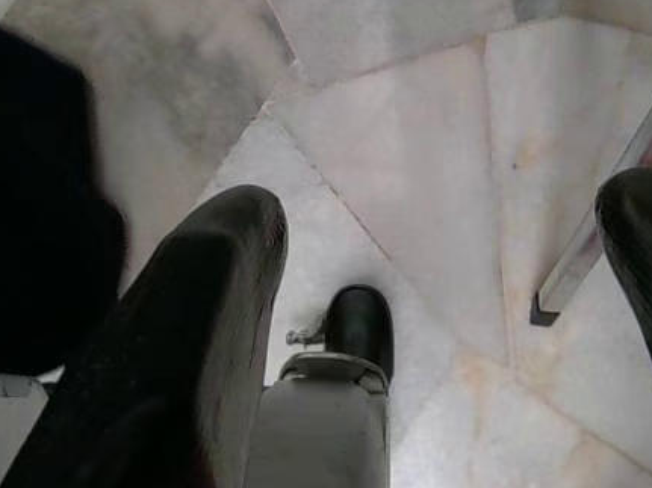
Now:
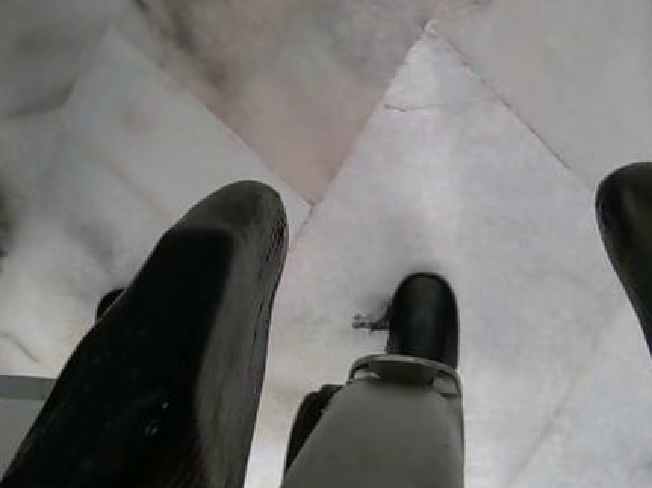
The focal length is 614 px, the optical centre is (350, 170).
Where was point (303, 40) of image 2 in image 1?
[142, 112]
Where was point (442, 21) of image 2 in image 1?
[278, 103]
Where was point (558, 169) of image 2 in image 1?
[381, 260]
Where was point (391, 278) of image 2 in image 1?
hidden
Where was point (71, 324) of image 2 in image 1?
out of view
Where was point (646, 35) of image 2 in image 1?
[477, 131]
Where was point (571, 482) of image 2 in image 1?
out of view
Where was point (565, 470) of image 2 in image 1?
out of view
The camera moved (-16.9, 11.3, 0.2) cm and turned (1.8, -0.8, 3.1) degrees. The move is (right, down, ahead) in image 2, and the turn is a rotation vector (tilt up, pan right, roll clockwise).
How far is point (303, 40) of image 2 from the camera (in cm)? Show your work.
Same point in image 1: (142, 112)
Lens distortion: small
With the camera's turn undone = (142, 112) rotated by (-1.8, 0.8, -3.1) degrees = (150, 143)
Shift in x = 150 - 303 = -153 px
Pixels from centre = 150 - 350 = -200 px
Depth = (focal length · move right - pixels from centre · move ahead) / shift = (614 · (-16.9) - (-200) · 0.2) / (-153) = (-10376.6 - (-40)) / (-153) = -10336.6 / (-153) = 67.6 cm
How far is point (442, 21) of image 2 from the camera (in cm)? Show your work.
Same point in image 1: (278, 103)
Lens distortion: small
With the camera's turn undone = (278, 103) rotated by (-1.8, 0.8, -3.1) degrees = (284, 126)
Shift in x = 284 - 442 = -158 px
Pixels from centre = 284 - 350 = -66 px
Depth = (focal length · move right - pixels from centre · move ahead) / shift = (614 · (-16.9) - (-66) · 0.2) / (-158) = (-10376.6 - (-13.2)) / (-158) = -10363.4 / (-158) = 65.6 cm
